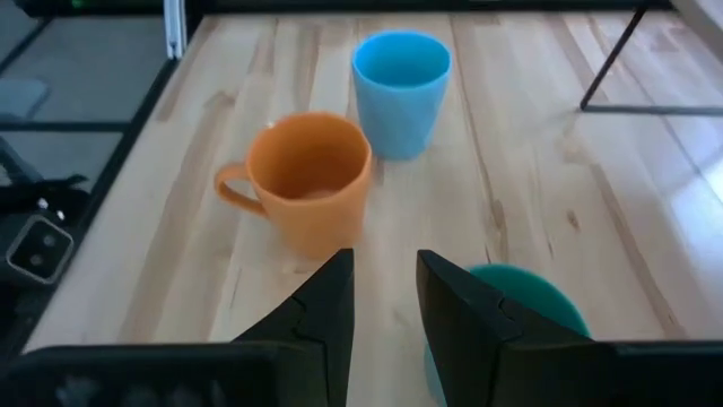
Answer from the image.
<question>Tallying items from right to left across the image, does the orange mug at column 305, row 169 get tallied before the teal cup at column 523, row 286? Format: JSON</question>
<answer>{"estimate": "no"}</answer>
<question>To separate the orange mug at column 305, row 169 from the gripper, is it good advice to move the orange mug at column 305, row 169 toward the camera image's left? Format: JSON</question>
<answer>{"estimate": "yes"}</answer>
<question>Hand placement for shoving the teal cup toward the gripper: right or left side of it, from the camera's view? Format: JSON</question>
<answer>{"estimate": "right"}</answer>
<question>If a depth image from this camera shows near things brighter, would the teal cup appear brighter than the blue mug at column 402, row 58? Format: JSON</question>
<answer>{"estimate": "yes"}</answer>
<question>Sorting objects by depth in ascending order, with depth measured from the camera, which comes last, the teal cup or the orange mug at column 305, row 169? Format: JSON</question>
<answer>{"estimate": "the orange mug"}</answer>
